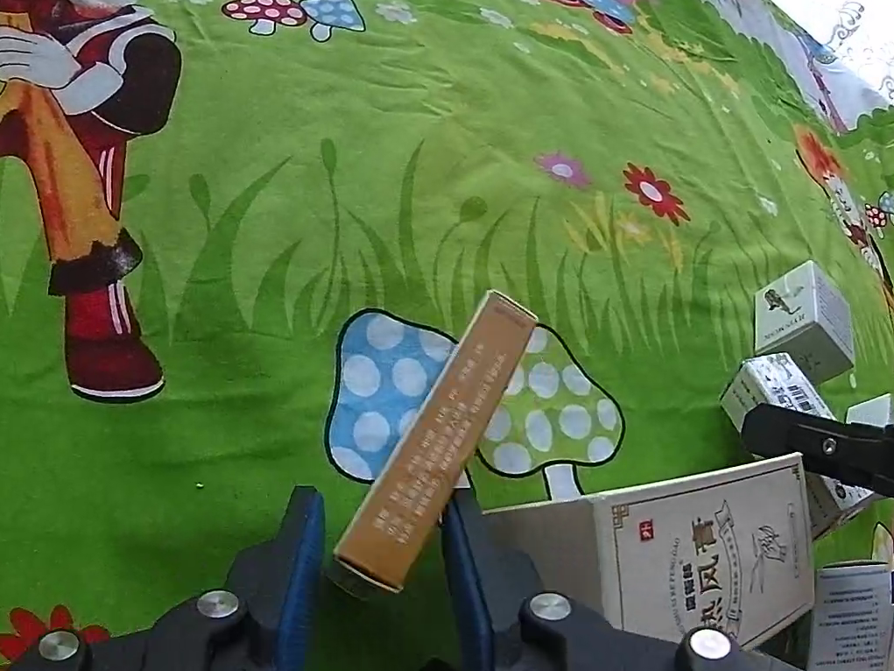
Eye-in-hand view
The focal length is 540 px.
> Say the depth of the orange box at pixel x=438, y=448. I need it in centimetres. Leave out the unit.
12.3
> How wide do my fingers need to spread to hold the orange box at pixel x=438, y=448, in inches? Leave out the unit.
0.6
